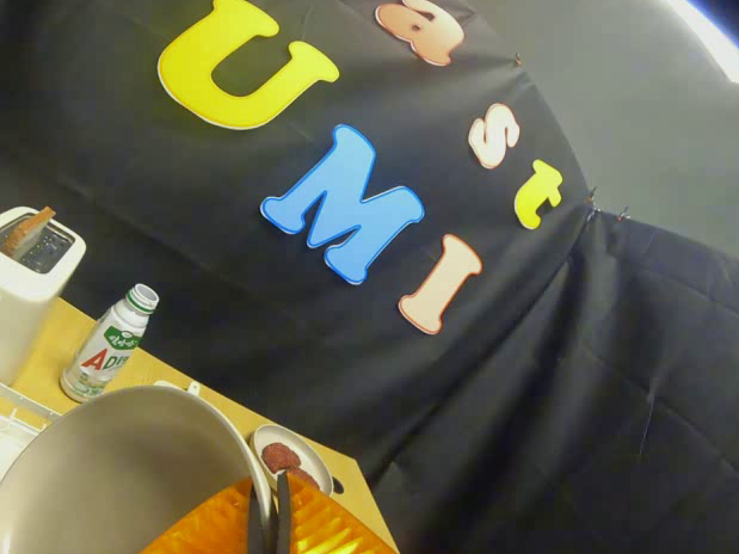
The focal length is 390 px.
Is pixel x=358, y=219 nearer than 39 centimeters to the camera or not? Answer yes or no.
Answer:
No
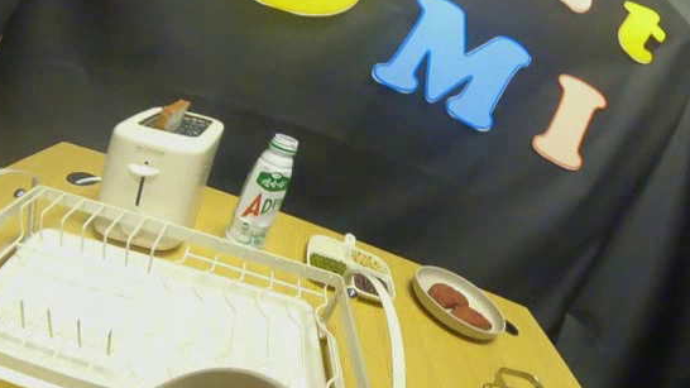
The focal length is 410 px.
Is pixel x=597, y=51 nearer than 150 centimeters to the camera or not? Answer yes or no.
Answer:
Yes
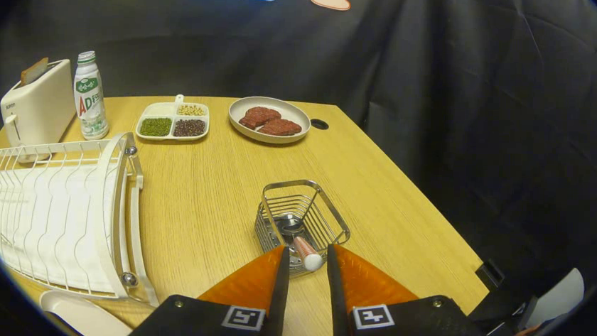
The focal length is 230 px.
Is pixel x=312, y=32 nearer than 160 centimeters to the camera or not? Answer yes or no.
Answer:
Yes
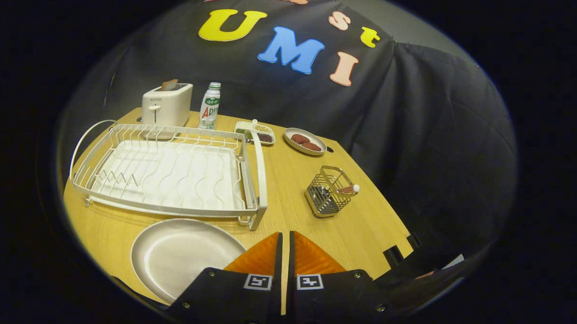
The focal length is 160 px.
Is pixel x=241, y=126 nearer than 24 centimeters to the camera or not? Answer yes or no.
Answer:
No
